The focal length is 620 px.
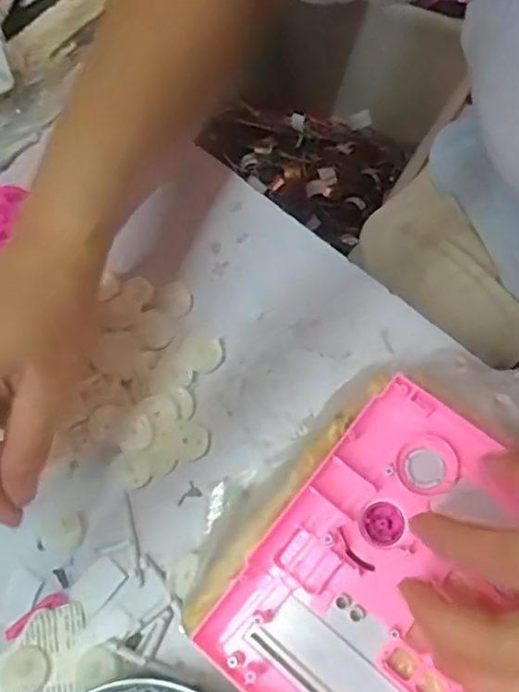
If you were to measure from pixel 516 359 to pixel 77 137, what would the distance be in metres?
0.298

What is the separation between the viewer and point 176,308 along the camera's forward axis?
0.394 meters

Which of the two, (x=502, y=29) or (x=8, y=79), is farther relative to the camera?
(x=8, y=79)

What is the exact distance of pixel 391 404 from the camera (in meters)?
0.312

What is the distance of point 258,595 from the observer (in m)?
0.299

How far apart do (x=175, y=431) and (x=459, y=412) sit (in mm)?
160

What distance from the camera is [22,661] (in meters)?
0.334

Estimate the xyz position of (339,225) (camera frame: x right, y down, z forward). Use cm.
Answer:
(10.4, -15.4, 79.5)

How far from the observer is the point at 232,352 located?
0.379m

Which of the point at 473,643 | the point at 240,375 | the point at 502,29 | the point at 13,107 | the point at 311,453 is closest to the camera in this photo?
the point at 473,643

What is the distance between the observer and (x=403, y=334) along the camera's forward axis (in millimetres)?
365

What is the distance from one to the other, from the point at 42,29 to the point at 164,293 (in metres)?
0.244

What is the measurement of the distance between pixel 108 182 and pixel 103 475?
0.538 feet

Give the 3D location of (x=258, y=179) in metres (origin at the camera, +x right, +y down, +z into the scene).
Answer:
(0.000, -0.217, 0.818)

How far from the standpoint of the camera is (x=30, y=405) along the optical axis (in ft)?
0.914

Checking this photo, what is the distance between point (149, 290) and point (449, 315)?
204mm

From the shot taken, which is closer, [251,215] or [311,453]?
[311,453]

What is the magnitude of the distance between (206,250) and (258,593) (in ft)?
0.703

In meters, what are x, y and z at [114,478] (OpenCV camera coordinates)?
(-0.082, 0.076, 0.361)

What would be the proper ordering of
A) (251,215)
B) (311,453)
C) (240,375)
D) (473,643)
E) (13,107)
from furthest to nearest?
1. (13,107)
2. (251,215)
3. (240,375)
4. (311,453)
5. (473,643)

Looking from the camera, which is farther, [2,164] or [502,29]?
[2,164]

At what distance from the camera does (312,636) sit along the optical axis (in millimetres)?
293

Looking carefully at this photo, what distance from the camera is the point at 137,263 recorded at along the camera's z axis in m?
0.409
